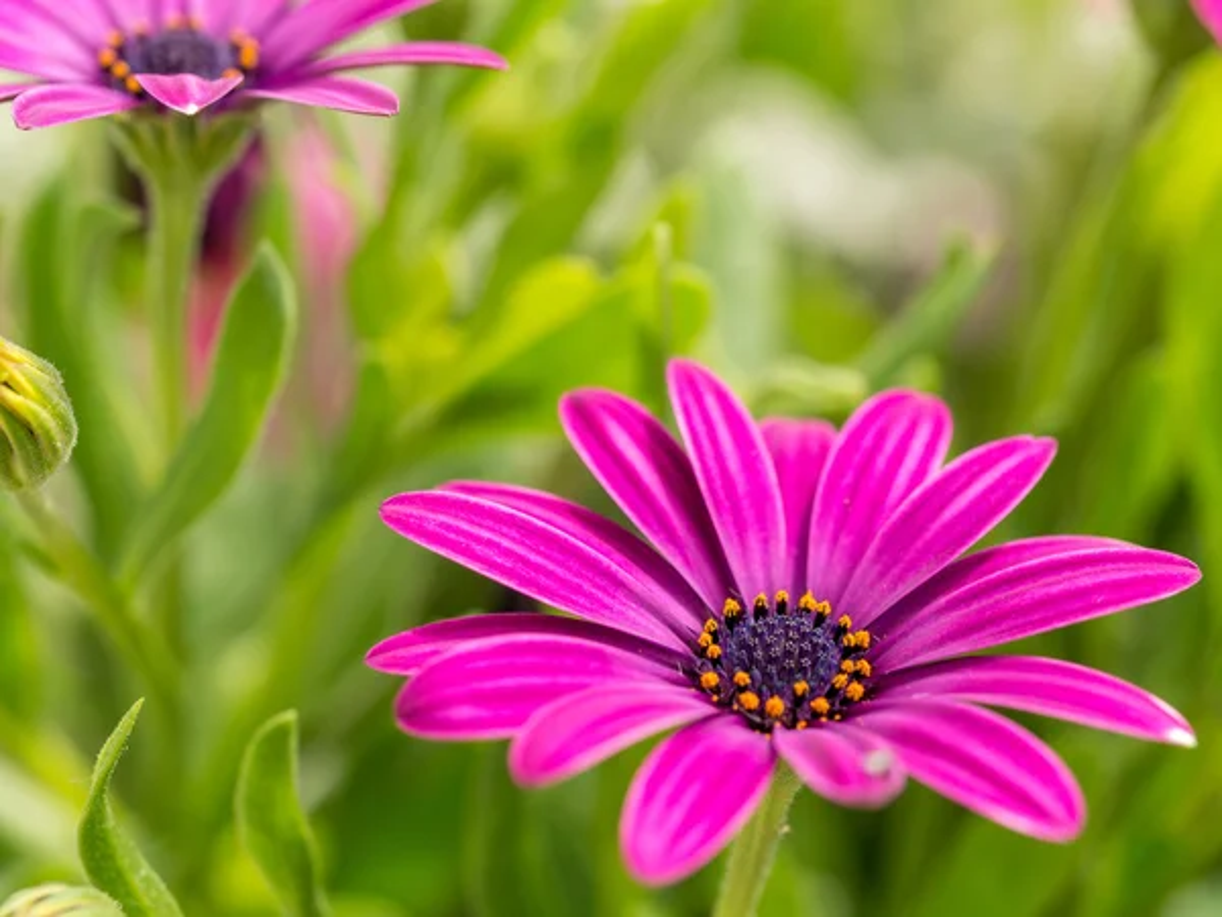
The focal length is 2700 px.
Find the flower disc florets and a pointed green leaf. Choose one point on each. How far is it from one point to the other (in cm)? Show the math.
Flower disc florets: pixel (783, 661), depth ≈ 21.2 cm
Pointed green leaf: pixel (227, 410), depth ≈ 23.2 cm
Offset across the image ≈ 5.1 cm
Depth offset = 23.2 − 21.2 = 2.0 cm
Straight-line distance = √(offset across the image² + depth offset²) = √(5.1² + 2.0²) = 5.5 cm
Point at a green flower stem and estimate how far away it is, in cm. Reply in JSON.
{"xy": [102, 600], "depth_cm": 23.6}
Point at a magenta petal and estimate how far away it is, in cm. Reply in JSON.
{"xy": [1023, 602], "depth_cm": 19.8}
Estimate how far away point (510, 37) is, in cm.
25.8
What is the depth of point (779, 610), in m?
0.22
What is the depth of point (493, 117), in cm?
27.9
